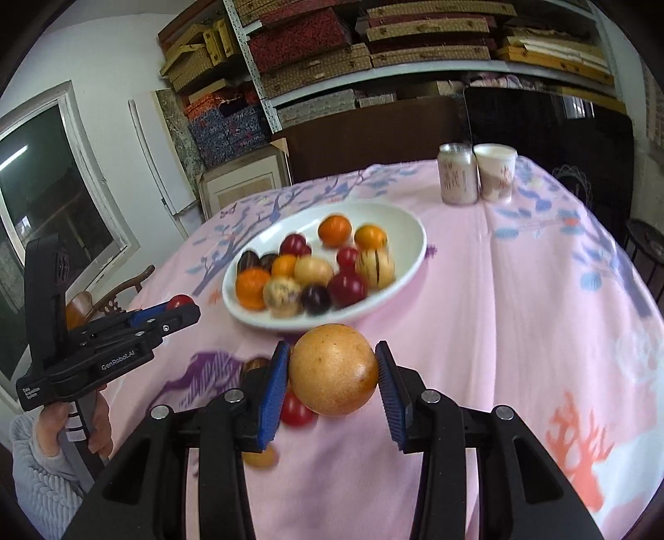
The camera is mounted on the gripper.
<question>Suppose the larger tan-orange fruit at column 333, row 366 and the orange fruit at column 335, row 229 were shifted, keeping their distances from the camera, so it looked straight through both. Which would be in front, the larger tan-orange fruit at column 333, row 366 or the orange fruit at column 335, row 229? Format: JSON</question>
<answer>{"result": "the larger tan-orange fruit"}</answer>
<question>Using a heat-style depth colormap where near is light and far is dark, would the larger tan-orange fruit at column 333, row 366 or the orange fruit at column 335, row 229 be the darker patch? Answer the larger tan-orange fruit at column 333, row 366 or the orange fruit at column 335, row 229. Format: JSON</question>
<answer>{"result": "the orange fruit"}</answer>
